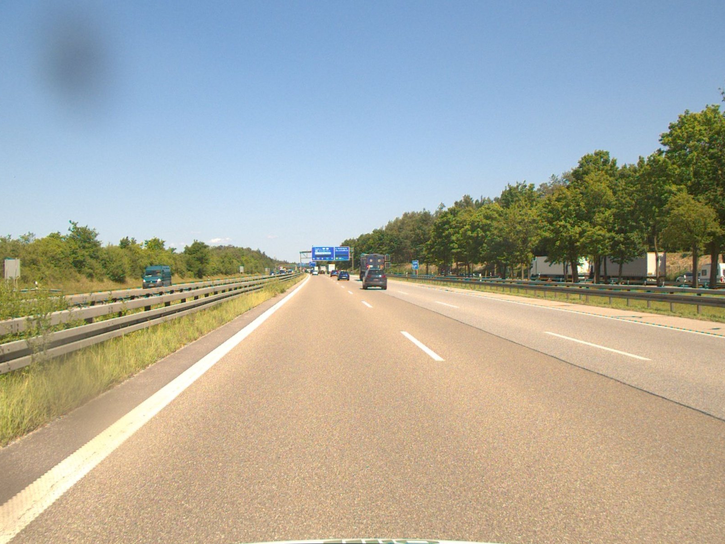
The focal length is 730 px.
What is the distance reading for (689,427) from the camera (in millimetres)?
7240

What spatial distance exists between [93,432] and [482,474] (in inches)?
142

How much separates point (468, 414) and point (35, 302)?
5.51 metres

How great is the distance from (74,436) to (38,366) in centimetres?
240

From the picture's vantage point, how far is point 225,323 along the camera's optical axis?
20168 millimetres

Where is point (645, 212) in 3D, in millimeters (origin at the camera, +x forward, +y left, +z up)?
(51770, -19833, 3946)

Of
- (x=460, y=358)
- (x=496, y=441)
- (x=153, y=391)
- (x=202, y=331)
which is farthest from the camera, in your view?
(x=202, y=331)

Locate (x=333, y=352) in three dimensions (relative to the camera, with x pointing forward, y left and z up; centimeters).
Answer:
(1335, 53, -140)

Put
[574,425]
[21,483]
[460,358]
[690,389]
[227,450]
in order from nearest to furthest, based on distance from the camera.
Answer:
[21,483] < [227,450] < [574,425] < [690,389] < [460,358]

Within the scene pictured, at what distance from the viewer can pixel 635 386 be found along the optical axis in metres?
9.76

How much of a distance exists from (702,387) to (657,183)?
1705 inches

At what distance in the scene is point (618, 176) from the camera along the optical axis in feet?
229

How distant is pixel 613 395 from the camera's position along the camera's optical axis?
9066mm

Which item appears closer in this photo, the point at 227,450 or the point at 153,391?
the point at 227,450

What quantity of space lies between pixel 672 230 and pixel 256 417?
135 feet

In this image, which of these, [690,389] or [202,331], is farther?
[202,331]

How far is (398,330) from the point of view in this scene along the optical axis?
1832 cm

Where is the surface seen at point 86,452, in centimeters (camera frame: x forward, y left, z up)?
(598, 227, -141)

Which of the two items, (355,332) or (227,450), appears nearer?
(227,450)

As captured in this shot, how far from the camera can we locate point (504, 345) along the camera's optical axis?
1491 centimetres

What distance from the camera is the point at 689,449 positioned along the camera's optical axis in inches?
249

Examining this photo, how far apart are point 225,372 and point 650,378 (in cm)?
611

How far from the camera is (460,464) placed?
19.1ft
